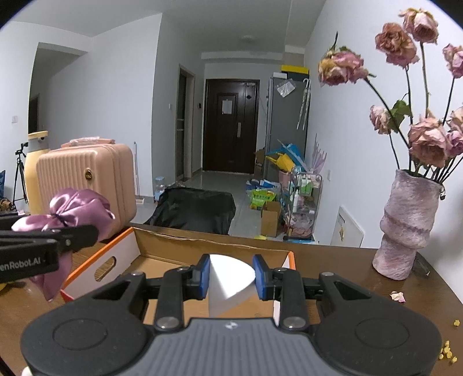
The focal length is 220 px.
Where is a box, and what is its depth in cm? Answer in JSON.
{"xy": [270, 212], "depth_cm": 207.1}
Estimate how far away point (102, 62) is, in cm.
215.9
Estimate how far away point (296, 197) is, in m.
1.943
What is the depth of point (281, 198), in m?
2.534
